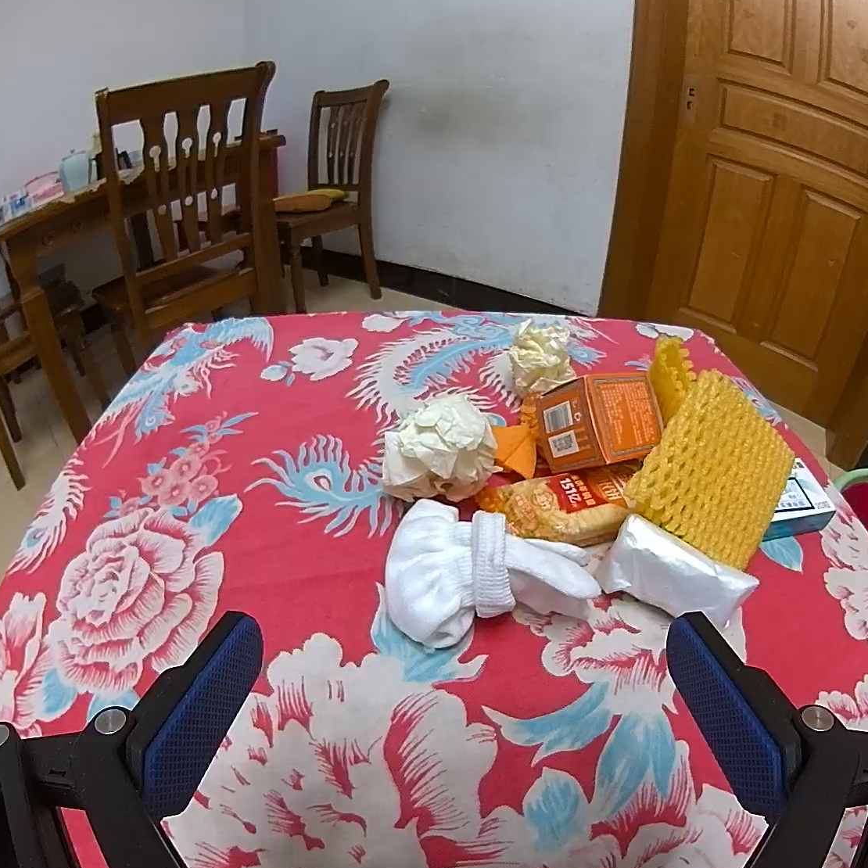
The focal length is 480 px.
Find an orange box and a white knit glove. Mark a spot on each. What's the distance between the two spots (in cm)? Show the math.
Orange box: at (595, 419), depth ≈ 22.4 cm
White knit glove: at (451, 571), depth ≈ 18.7 cm
Difference in the image plane ≈ 9.3 cm
Depth difference = 22.4 - 18.7 = 3.7 cm
Straight-line distance = √(difference in the image plane² + depth difference²) = √(9.3² + 3.7²) = 10.0 cm
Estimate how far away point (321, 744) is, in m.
0.16
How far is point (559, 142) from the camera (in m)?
1.22
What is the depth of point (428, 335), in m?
0.42
